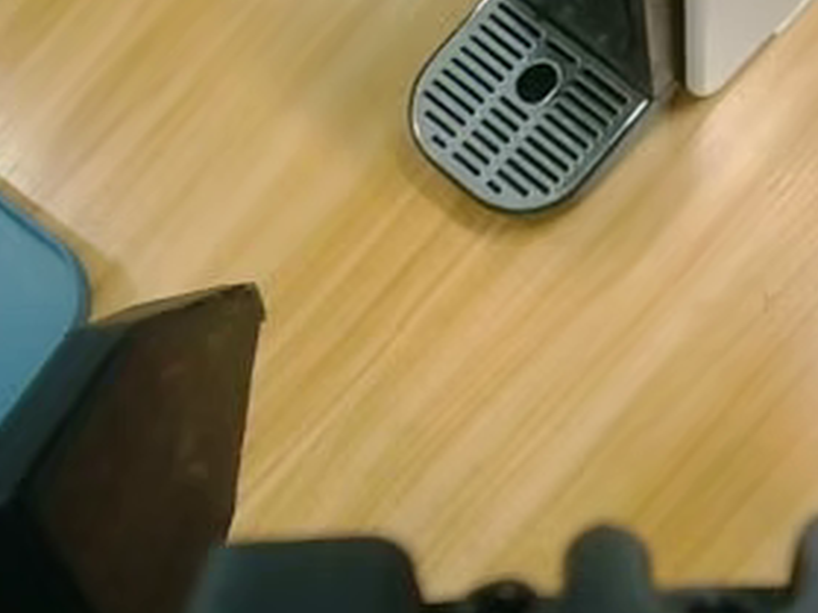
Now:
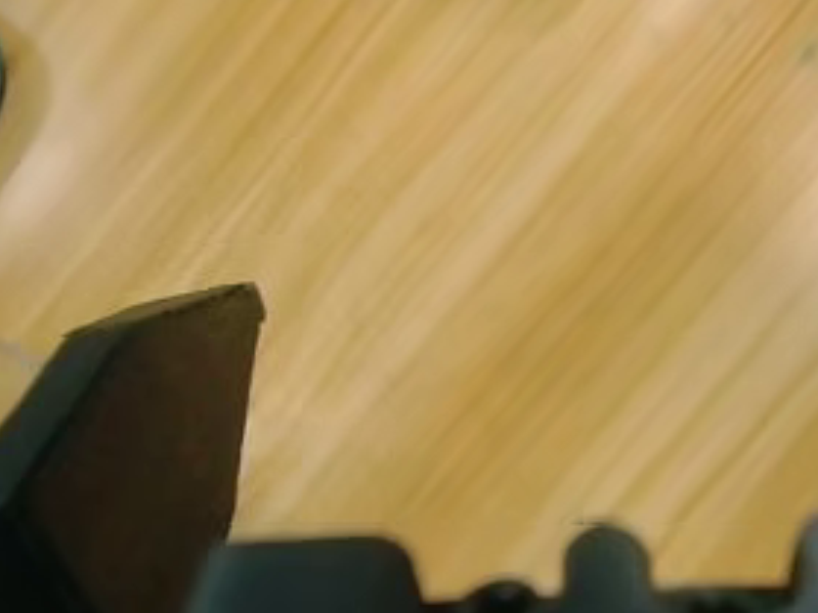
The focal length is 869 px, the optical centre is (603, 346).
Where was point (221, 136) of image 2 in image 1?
[292, 373]
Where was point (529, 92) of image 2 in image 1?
[582, 350]
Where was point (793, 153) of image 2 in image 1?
out of view
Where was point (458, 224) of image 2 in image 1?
[512, 470]
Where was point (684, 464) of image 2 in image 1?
out of view
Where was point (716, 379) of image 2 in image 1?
out of view
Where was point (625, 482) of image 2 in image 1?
out of view
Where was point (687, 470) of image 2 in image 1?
out of view
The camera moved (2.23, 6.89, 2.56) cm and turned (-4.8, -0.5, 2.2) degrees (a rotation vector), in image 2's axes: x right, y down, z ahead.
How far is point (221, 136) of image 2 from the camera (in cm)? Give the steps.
Match in image 1: (292, 373)
Lens distortion: small
With the camera's turn undone = (292, 373) rotated by (4.8, 0.5, -2.2) degrees = (300, 312)
Shift in y = 312 − 136 = 176 px
Pixels from centre = 312 − 346 = -34 px
Depth = (focal length × move down − pixels from centre × move ahead) / shift = (869 × 6.89 − (-34) × 2.56) / 176 = (5987.41 − (-87.04)) / 176 = 6074.45 / 176 = 34.5 cm
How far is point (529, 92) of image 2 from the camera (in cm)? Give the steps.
Match in image 1: (582, 350)
Lens distortion: small
With the camera's turn undone = (582, 350) rotated by (4.8, 0.5, -2.2) degrees = (588, 278)
Shift in y = 278 − 92 = 186 px
Pixels from centre = 278 − 346 = -68 px
Depth = (focal length × move down − pixels from centre × move ahead) / shift = (869 × 6.89 − (-68) × 2.56) / 186 = (5987.41 − (-174.08)) / 186 = 6161.49 / 186 = 33.1 cm
